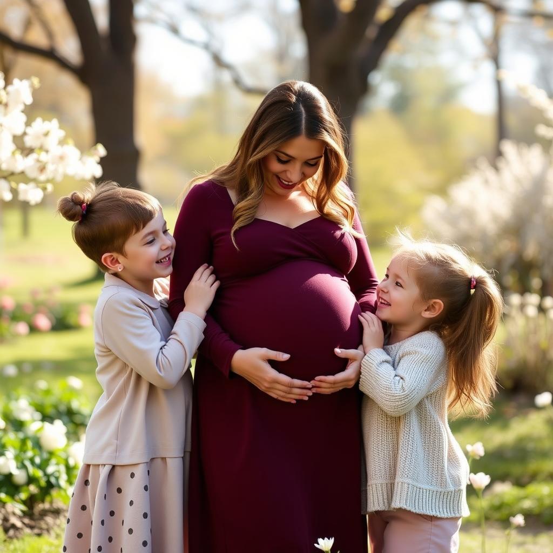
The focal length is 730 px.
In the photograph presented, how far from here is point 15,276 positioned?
15.5 metres

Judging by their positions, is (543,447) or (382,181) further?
(382,181)

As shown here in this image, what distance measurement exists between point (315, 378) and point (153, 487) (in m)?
0.67

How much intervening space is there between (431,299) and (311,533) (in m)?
0.91

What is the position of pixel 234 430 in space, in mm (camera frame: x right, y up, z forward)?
(-145, -525, 2496)

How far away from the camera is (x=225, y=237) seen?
2.55m

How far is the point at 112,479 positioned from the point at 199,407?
381 mm

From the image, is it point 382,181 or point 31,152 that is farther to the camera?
point 382,181

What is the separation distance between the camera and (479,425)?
20.2 feet

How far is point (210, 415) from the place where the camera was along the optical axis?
255 cm

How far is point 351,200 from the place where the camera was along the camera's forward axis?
2824 mm

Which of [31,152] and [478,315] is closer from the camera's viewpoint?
[478,315]

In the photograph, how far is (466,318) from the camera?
2576 millimetres

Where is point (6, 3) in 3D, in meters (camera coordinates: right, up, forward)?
(-5.90, 5.96, 15.96)

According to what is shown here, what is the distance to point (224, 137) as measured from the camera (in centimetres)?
4016

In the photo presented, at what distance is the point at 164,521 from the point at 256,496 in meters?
0.34

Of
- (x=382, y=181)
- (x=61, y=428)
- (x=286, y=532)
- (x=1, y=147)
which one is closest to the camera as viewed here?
(x=286, y=532)

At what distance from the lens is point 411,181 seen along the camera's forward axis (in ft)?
80.0

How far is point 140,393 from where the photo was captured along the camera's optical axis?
8.17 feet

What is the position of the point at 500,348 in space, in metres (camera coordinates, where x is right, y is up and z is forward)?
(2.08, -0.67, 6.79)

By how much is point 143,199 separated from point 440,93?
37.5m

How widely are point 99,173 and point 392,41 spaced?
8.10m

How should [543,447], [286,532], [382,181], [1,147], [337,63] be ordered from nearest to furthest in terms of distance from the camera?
[286,532] < [1,147] < [543,447] < [337,63] < [382,181]
